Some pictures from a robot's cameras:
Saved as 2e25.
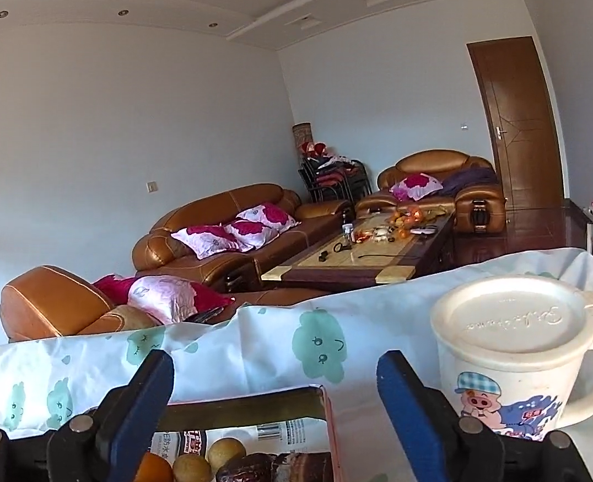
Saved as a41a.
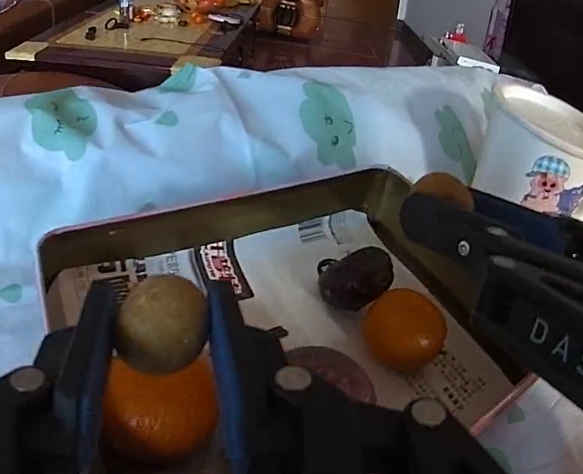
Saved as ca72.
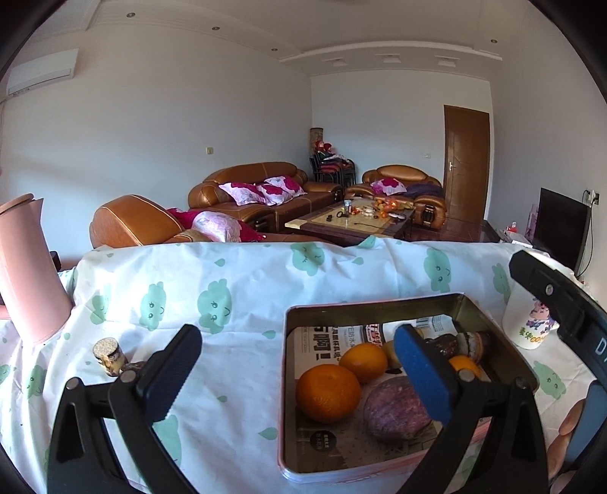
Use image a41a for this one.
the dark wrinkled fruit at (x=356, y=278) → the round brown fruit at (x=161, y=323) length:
0.4 feet
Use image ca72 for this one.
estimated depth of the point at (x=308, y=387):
0.5 feet
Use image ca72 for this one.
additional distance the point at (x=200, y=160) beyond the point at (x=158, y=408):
7.9 feet
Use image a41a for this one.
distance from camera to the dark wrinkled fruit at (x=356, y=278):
0.7 feet
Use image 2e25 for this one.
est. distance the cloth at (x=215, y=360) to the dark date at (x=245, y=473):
0.4 feet
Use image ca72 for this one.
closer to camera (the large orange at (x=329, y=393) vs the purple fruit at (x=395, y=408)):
the purple fruit
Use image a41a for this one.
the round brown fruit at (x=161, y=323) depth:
0.3 feet
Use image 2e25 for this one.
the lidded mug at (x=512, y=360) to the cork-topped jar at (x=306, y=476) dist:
0.4 feet
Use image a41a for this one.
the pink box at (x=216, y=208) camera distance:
0.7 feet
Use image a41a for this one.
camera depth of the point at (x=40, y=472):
0.2 feet
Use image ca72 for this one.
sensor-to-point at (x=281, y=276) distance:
0.9 feet
